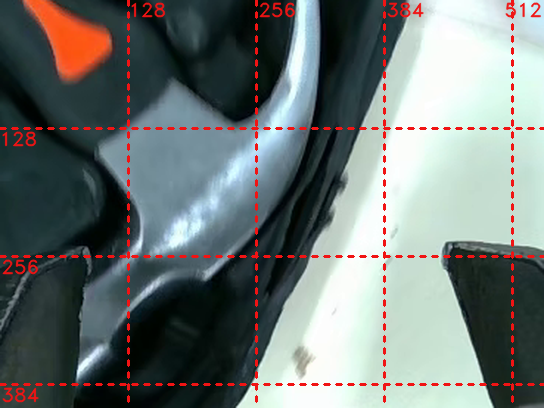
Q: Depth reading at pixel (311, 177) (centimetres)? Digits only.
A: 13.7
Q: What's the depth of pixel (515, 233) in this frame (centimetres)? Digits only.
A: 15.1
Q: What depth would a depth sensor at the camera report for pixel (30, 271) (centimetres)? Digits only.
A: 8.0
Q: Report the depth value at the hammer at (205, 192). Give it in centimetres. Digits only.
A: 11.9
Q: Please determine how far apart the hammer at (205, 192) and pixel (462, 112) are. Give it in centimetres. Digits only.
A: 7.7
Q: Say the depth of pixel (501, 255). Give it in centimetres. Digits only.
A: 8.9
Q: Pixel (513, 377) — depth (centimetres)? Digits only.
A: 8.7
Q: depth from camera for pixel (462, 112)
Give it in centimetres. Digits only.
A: 15.7
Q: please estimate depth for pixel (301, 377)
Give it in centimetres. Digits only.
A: 13.4
